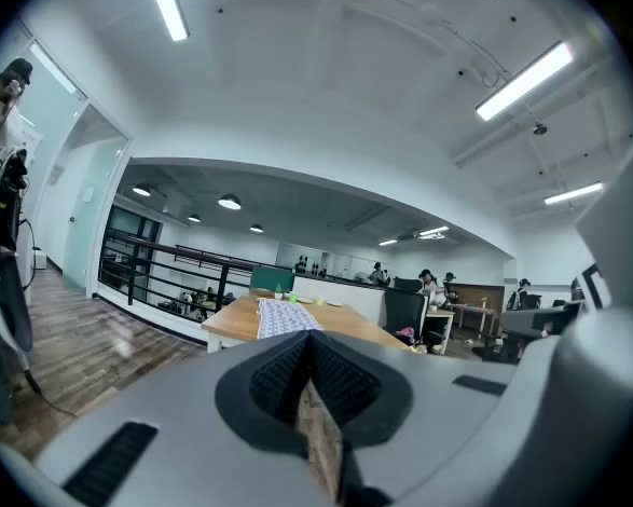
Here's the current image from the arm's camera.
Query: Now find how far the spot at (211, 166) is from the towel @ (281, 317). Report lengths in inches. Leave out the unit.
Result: 85
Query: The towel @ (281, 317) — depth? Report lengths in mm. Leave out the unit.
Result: 882
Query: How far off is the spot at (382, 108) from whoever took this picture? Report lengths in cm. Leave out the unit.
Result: 206
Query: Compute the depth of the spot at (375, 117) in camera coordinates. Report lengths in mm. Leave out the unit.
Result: 2045
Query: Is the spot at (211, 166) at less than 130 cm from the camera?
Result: No
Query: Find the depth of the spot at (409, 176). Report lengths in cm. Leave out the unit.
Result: 212
